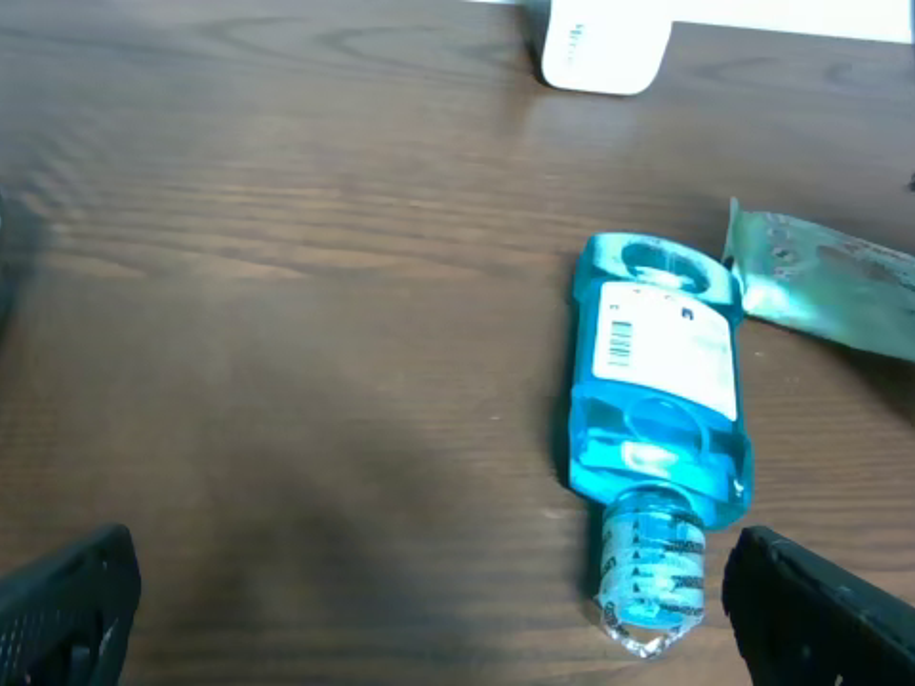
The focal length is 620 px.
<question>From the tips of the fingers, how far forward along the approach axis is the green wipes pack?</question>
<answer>21.2cm</answer>
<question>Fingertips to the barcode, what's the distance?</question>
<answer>18.0cm</answer>
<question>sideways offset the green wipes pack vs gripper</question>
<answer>right by 19.9cm</answer>
